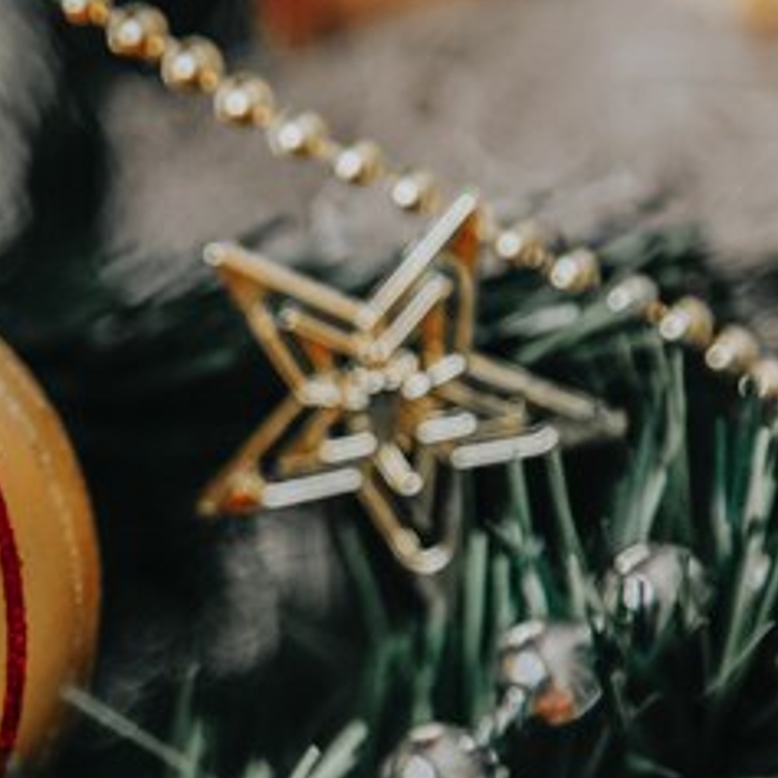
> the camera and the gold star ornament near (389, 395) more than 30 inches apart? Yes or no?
No.
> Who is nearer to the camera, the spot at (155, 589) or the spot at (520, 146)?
spot at (155, 589)
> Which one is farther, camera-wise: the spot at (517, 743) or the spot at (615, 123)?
spot at (615, 123)
